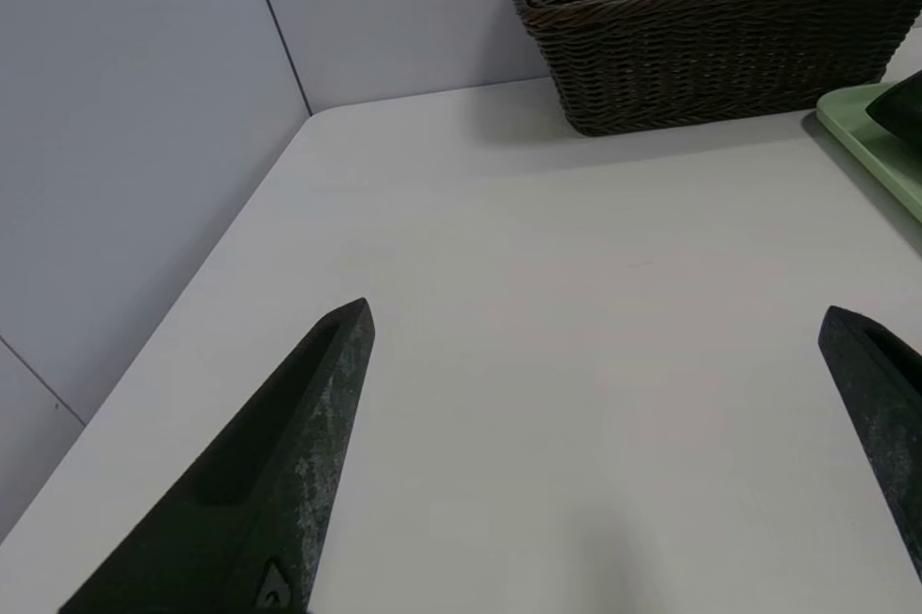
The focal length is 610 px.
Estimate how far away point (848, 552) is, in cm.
19.1
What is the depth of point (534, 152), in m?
0.46
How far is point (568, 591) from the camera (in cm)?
19.5
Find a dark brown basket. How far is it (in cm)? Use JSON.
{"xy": [658, 62], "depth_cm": 41.6}
